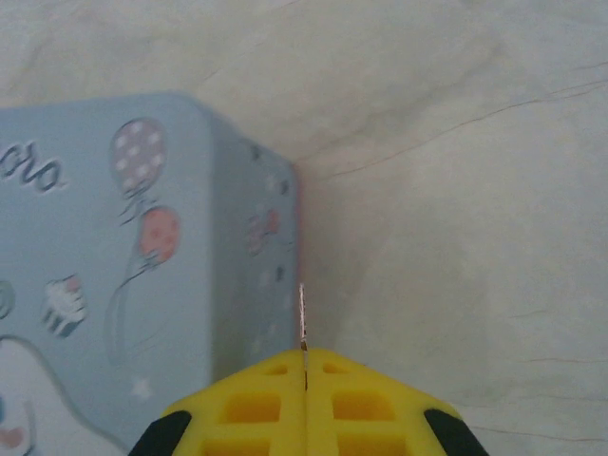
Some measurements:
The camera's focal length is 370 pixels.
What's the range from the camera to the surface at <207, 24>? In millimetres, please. 167 mm or so.
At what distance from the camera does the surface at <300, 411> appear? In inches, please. About 2.5 in from the camera.
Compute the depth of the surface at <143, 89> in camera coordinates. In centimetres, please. The depth is 17.7 cm.
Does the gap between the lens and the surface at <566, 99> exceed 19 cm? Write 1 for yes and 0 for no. 0
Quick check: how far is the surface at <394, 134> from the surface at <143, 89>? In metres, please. I get 0.120 m.
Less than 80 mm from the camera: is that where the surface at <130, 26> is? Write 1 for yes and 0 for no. 0
